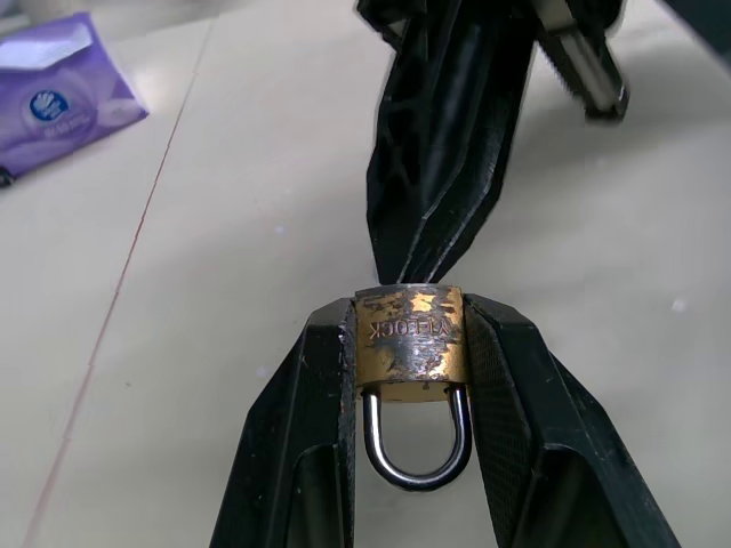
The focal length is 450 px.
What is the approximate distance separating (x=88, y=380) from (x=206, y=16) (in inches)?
17.39

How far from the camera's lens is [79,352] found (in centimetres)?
24.3

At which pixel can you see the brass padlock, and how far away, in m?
(410, 349), 0.086 m

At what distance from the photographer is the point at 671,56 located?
29.1cm

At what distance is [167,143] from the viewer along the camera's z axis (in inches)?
13.93

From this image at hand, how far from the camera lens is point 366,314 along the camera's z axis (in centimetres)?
9.2

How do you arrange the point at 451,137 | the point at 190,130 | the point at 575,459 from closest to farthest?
1. the point at 575,459
2. the point at 451,137
3. the point at 190,130

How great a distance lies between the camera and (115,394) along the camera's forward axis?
8.72 inches

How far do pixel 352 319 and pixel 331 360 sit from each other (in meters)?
0.019

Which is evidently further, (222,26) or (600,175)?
(222,26)

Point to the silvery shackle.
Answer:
(417,440)

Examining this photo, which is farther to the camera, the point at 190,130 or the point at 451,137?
the point at 190,130

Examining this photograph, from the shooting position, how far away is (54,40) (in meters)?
0.347

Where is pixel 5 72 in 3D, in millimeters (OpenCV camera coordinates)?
(-256, -145, 314)

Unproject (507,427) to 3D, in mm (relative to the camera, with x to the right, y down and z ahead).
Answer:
(21, 22, 66)

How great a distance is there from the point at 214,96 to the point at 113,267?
18.5 cm

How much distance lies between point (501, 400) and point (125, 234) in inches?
11.56

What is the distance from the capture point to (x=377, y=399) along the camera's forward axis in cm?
9.0

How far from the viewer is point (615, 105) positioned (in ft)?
0.432
